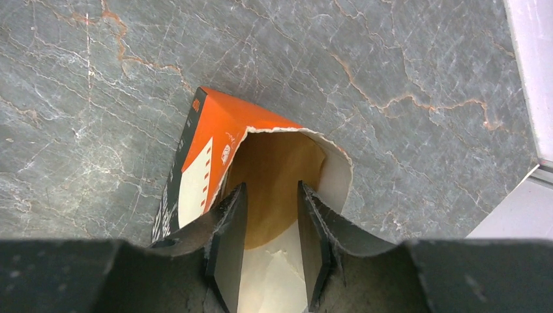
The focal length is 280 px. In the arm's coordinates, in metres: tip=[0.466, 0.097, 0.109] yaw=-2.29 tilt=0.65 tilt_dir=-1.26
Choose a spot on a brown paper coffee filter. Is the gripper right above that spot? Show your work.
Brown paper coffee filter: pixel (279, 158)
Spot straight below the gripper: (250, 163)
Error right in the image: about 0.014 m
Error up in the image: about 0.007 m
Image right, in the arm's axes = (cos(yaw), sin(yaw)) = (cos(-2.29), sin(-2.29)) = (-0.659, -0.752)
Image up, in the arm's axes = (-sin(yaw), cos(yaw)) = (0.752, -0.659)
Move = error right * image right + error up * image up = 0.014 * (-0.659, -0.752) + 0.007 * (0.752, -0.659) = (-0.004, -0.015) m
Goal = tip + move = (0.466, 0.097) + (-0.004, -0.015) = (0.462, 0.082) m
Distance to move = sqrt((-0.004)^2 + (-0.015)^2) = 0.016 m
Lined up (within 0.02 m)? 0.016 < 0.02, so yes
